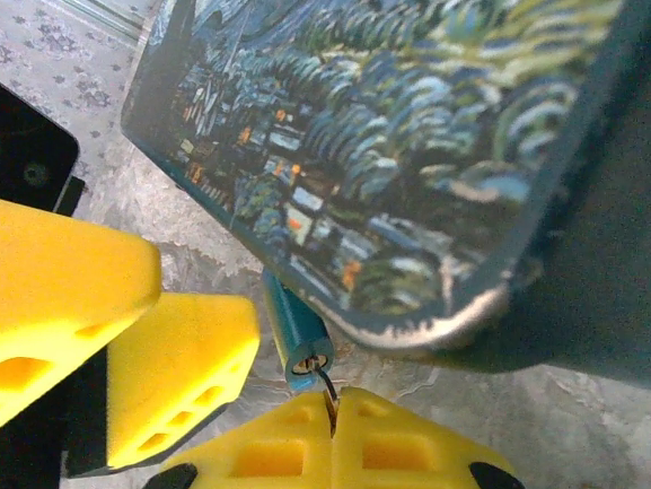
Measured from the camera, the key @ (327, 393) is 3.6 inches away.
The nearer to the camera, of point (7, 37) and point (68, 141), is point (68, 141).
From the viewpoint of this photo, point (73, 44) is 25.5 inches away.
In the comparison between point (343, 437) and point (43, 166), the closer to the camera is point (343, 437).
The 3D distance between the key @ (327, 393) and point (73, 44) comes to 29.3 inches.
The Euclidean distance from point (343, 437) to point (43, 166) measures 5.1 inches.
Measured from the camera, point (369, 420) is 3.1 inches away.
